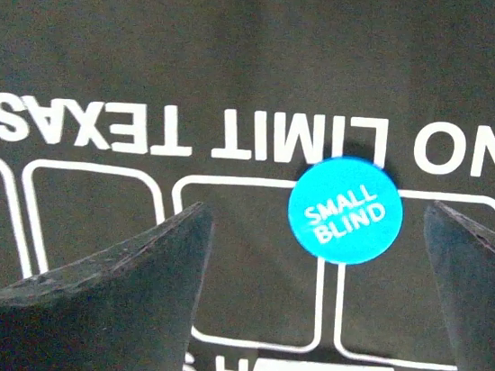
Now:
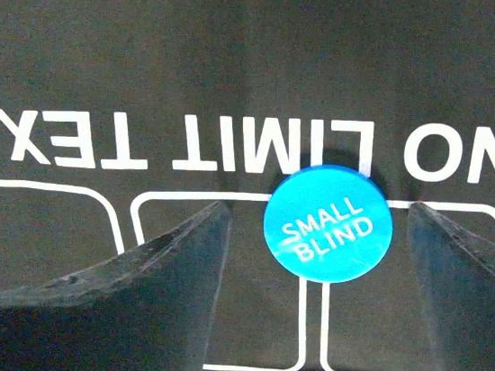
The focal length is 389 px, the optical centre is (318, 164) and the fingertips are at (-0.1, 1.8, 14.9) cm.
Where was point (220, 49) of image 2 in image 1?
[256, 51]
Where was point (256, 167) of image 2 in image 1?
[284, 157]
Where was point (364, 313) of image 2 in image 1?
[376, 295]
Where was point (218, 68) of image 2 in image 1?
[255, 68]
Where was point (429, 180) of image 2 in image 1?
[436, 173]
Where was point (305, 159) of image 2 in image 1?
[327, 151]
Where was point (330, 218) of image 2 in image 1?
[347, 203]
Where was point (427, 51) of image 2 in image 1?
[436, 58]
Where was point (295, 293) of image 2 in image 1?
[314, 272]
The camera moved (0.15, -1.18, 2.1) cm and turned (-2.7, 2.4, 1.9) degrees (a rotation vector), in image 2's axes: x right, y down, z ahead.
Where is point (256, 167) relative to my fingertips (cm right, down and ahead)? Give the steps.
Same point in image 1: (284, 157)
Lens distortion: small
With the camera's turn undone = (284, 157) rotated by (2.7, -2.4, -1.9) degrees = (267, 140)
Parallax in y = 140 - 167 = -27 px
Pixels from centre = 140 - 164 = -24 px
Depth = (focal length * move down - pixels from centre * move ahead) / parallax = (389 * (-1.18) - (-24) * 2.1) / (-27) = (-459.02 - (-50.4)) / (-27) = -408.62 / (-27) = 15.1 cm
Right of the camera = (x - centre x) * depth / focal length = (256 - 318) * 15.1 / 389 = -2.4 cm
Down from the camera = (y - centre y) * depth / focal length = (167 - 164) * 15.1 / 389 = 0.1 cm
From the fingertips = (right, down, depth) - fingertips = (-2.4, 0.1, 15.1) - (-0.1, 1.8, 14.9) = (-2.3, -1.7, 0.2) cm
Is that point where the fingertips would close? maybe
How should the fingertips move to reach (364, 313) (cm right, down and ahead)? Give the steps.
Same point in image 1: (376, 295)
Lens distortion: small
With the camera's turn undone = (376, 295) rotated by (2.7, -2.4, -1.9) degrees = (363, 273)
Parallax in y = 273 - 313 = -40 px
Pixels from centre = 273 - 164 = 109 px
Depth = (focal length * move down - pixels from centre * move ahead) / parallax = (389 * (-1.18) - 109 * 2.1) / (-40) = (-459.02 - 228.9) / (-40) = -687.92 / (-40) = 17.2 cm
Right of the camera = (x - centre x) * depth / focal length = (364 - 318) * 17.2 / 389 = 2.0 cm
Down from the camera = (y - centre y) * depth / focal length = (313 - 164) * 17.2 / 389 = 6.6 cm
From the fingertips = (right, down, depth) - fingertips = (2.0, 6.6, 17.2) - (-0.1, 1.8, 14.9) = (2.1, 4.8, 2.3) cm
Is that point where the fingertips would close? no
